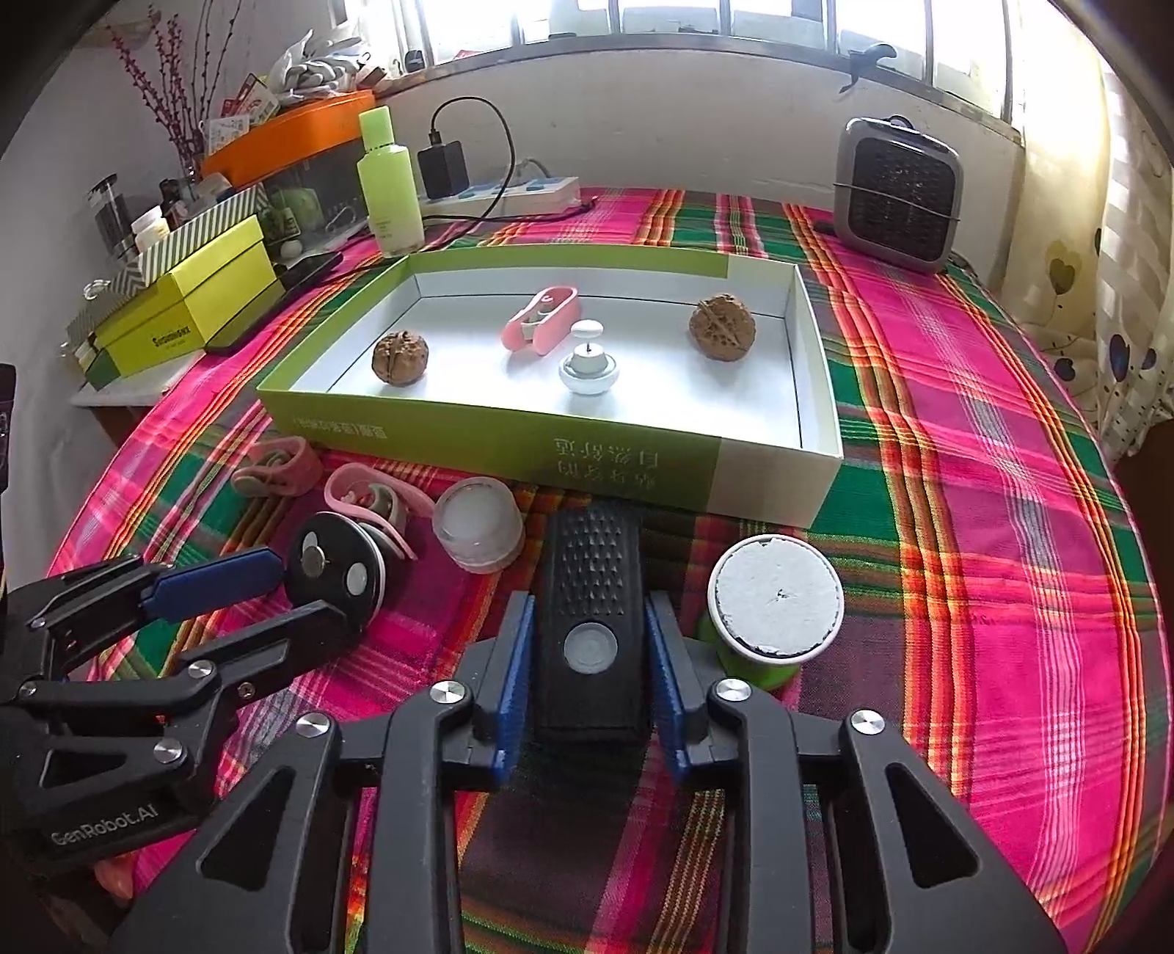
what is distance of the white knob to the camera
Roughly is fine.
18 centimetres
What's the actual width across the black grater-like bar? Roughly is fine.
3 centimetres
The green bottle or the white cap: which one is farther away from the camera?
the green bottle
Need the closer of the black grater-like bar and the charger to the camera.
the black grater-like bar
